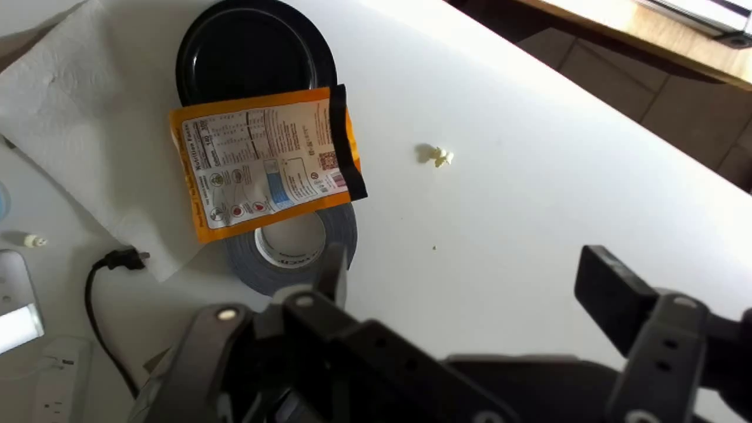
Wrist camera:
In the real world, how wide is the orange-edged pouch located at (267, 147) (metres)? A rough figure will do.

0.13

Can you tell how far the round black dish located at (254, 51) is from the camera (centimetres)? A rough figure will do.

45

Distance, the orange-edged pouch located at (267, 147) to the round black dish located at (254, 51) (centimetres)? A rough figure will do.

11

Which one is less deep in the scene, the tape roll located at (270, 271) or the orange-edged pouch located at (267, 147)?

orange-edged pouch

